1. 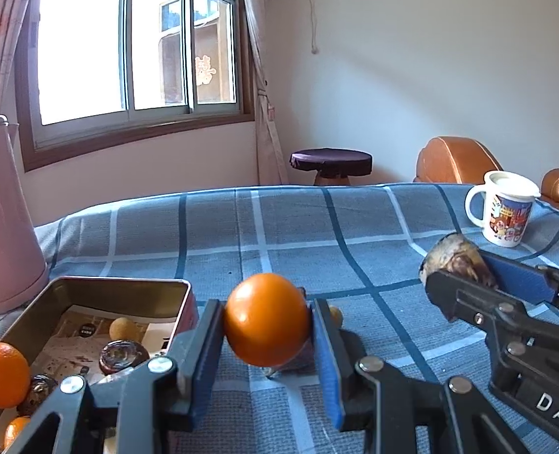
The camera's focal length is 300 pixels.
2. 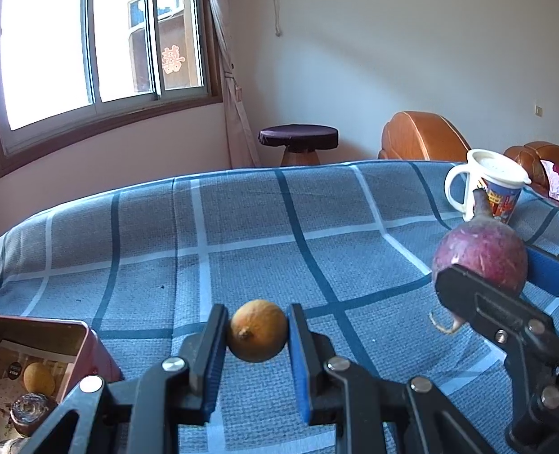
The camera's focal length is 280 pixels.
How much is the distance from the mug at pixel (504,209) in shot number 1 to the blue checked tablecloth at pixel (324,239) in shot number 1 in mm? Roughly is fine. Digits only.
279
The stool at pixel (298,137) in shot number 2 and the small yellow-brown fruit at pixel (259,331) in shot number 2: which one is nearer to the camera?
small yellow-brown fruit
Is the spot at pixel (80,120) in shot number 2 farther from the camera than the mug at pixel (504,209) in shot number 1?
yep
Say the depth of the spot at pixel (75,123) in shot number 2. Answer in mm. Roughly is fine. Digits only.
938
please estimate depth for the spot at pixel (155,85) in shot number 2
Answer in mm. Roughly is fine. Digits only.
1443
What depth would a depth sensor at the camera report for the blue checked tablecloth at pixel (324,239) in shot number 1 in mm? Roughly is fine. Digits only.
395
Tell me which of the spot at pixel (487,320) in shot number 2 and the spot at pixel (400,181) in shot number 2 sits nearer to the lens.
spot at pixel (487,320) in shot number 2
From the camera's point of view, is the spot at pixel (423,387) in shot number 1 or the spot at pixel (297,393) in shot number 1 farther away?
spot at pixel (297,393) in shot number 1
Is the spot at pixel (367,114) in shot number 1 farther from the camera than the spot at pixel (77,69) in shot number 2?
yep
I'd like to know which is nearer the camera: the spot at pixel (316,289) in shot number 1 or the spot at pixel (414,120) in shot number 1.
spot at pixel (316,289) in shot number 1
